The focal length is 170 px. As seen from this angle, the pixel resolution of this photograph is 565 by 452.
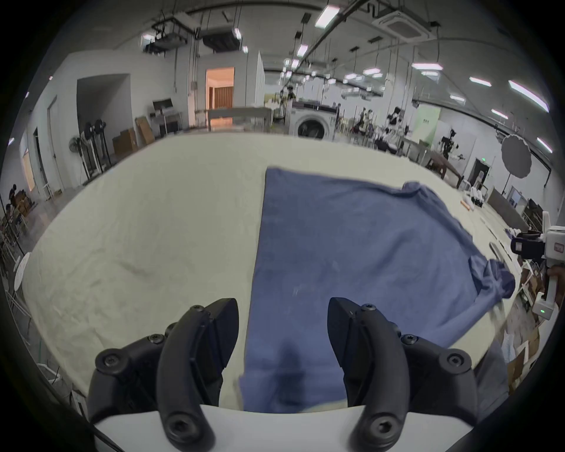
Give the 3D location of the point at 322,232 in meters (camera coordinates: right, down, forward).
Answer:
(0.064, 0.010, 0.262)

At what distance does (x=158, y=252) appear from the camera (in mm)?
193

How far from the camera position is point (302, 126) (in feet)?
6.139

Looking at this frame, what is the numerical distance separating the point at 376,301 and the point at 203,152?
0.664 meters

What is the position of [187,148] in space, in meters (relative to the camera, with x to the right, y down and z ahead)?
(-0.413, -0.340, 0.599)

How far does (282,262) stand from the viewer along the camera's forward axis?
0.211 metres

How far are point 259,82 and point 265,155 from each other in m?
7.311

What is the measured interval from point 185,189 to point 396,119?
557.1 cm

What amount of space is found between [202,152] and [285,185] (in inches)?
15.98

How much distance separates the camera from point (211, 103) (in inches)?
198.89

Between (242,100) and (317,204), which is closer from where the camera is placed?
(317,204)

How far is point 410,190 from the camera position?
40.7 cm

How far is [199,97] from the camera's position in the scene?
4660 millimetres

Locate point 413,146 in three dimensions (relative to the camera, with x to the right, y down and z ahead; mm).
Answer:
(4589, -2825, 4260)

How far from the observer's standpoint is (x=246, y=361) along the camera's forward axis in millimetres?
118

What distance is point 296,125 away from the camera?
182.3cm

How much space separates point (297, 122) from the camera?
5.896 ft

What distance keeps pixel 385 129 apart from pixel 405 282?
5.696m

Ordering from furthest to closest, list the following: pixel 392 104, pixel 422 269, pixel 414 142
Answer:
pixel 392 104 > pixel 414 142 > pixel 422 269

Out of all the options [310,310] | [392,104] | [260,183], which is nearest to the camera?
[310,310]

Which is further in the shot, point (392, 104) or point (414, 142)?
point (392, 104)

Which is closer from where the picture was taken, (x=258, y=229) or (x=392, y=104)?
(x=258, y=229)

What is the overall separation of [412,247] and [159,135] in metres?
6.515
